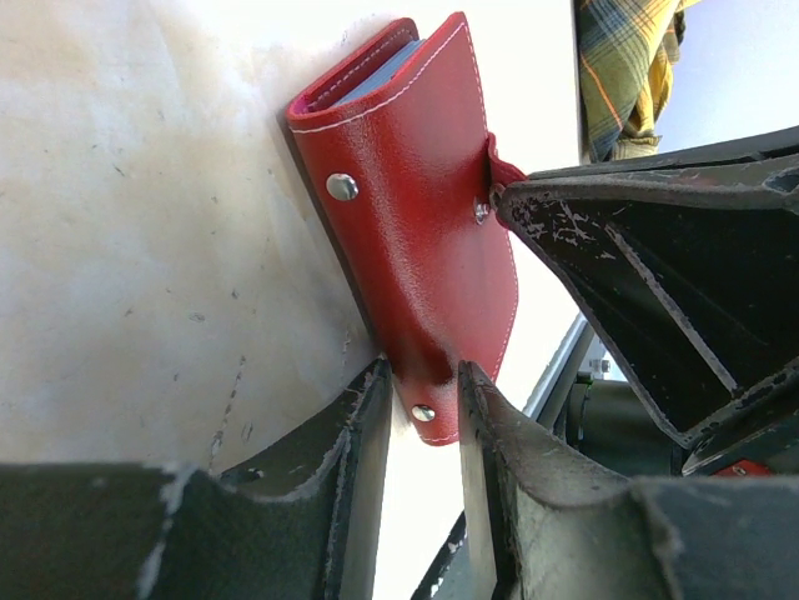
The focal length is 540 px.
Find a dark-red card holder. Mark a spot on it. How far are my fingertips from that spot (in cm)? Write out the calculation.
Where the fingertips would meet: at (418, 370), depth: about 14.9 cm
Dark-red card holder: at (417, 225), depth: about 12.9 cm
Forward = object depth - fingertip depth = 12.9 - 14.9 = -2.0 cm
Right of the fingertips: about 0.0 cm
Down from the fingertips: about -3.7 cm
Distance = sqrt(forward^2 + right^2 + down^2) = sqrt((-2.0)^2 + 0.0^2 + (-3.7)^2) = 4.2 cm
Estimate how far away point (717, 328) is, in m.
0.116
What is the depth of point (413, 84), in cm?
12.0
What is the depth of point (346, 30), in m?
0.134
